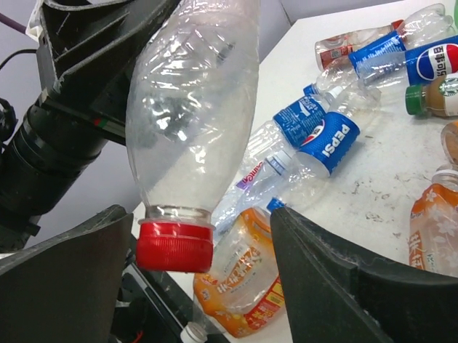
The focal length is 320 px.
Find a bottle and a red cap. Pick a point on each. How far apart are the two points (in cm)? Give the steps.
Bottle: at (194, 83), depth ≈ 12.7 cm
Red cap: at (175, 243), depth ≈ 11.9 cm
Gap across the image ≈ 6.3 cm
Depth gap = 12.7 − 11.9 = 0.8 cm
Straight-line distance = √(gap across the image² + depth gap²) = √(6.3² + 0.8²) = 6.4 cm
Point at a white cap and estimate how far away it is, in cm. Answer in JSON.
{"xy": [192, 333], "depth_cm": 40.2}
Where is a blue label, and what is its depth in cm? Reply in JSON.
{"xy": [440, 58], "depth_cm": 41.5}
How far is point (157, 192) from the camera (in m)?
0.13
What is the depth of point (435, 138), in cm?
40.1
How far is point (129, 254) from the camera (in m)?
0.62
